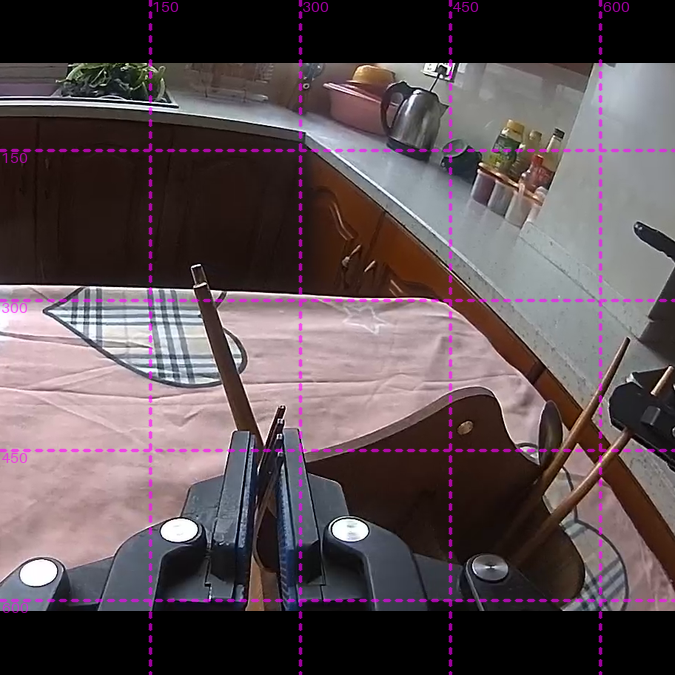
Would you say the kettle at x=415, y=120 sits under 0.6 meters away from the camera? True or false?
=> False.
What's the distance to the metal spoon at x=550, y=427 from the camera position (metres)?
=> 0.207
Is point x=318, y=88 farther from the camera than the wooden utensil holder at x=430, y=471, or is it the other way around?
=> point x=318, y=88
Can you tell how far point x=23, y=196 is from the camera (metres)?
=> 0.942
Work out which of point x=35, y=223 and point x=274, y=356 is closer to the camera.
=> point x=274, y=356
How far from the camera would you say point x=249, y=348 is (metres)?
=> 0.432
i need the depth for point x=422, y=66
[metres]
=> 1.534
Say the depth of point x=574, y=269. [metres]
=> 0.834
